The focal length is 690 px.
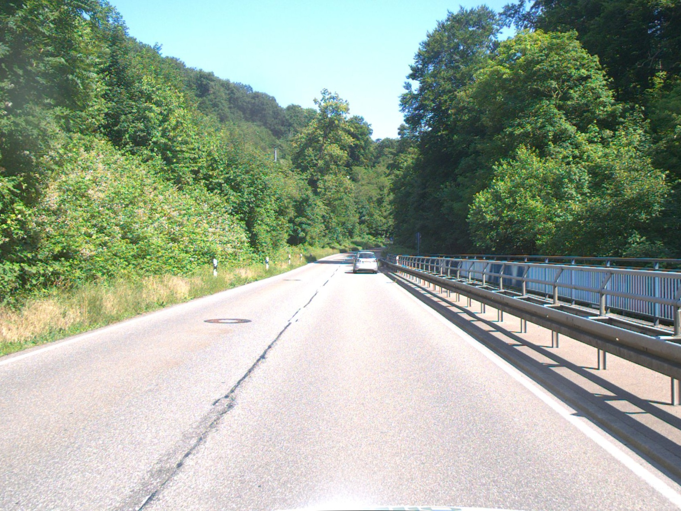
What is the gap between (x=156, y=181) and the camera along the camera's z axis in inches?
1375

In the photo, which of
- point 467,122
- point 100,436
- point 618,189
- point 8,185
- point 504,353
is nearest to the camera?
point 100,436

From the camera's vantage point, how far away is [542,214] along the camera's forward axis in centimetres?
3431

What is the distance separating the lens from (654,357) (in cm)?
632

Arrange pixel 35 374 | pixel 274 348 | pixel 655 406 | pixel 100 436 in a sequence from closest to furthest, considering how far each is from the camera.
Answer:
pixel 100 436 → pixel 655 406 → pixel 35 374 → pixel 274 348

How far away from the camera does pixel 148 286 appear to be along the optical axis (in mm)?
19529

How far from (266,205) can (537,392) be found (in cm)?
4389

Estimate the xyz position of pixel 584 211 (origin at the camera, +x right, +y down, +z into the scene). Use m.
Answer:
(10.78, -1.87, 29.88)

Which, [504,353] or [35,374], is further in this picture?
[504,353]

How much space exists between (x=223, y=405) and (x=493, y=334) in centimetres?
654

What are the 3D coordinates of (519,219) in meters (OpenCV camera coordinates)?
(9.80, -1.86, 37.38)

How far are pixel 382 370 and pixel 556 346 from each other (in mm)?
3145

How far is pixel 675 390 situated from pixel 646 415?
75 centimetres

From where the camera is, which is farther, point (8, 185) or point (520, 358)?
point (8, 185)

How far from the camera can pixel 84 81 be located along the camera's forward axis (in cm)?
1285

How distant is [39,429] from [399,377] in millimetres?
4221

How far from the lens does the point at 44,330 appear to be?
1260cm

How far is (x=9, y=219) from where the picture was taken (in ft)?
40.5

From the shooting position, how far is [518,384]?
8.07m

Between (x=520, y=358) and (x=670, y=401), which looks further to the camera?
(x=520, y=358)

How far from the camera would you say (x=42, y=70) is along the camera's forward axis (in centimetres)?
1215

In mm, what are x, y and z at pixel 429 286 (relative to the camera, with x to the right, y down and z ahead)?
(3689, 1241, 28425)

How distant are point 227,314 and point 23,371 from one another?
8.38 metres
